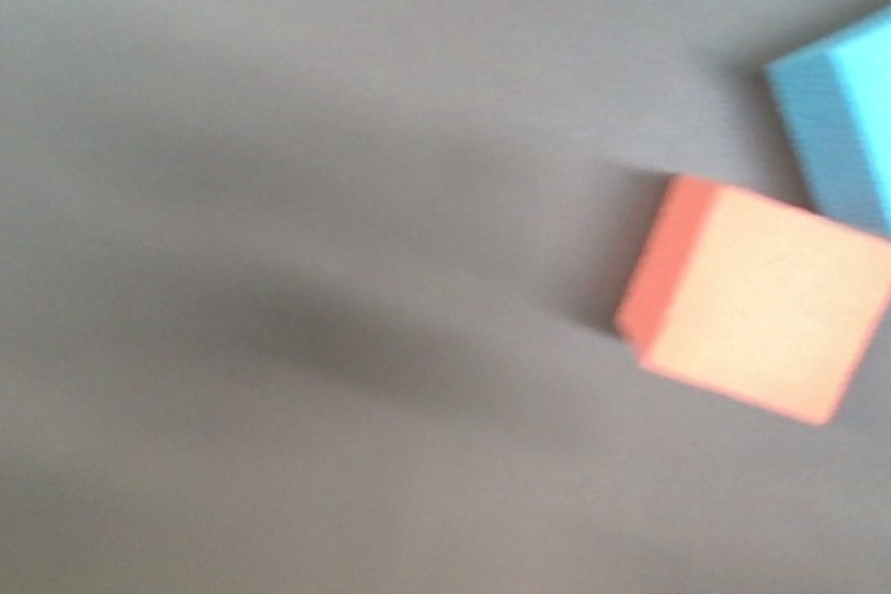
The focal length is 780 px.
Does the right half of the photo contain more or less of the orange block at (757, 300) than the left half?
More
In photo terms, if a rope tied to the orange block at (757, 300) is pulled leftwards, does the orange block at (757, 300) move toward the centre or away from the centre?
Toward the centre
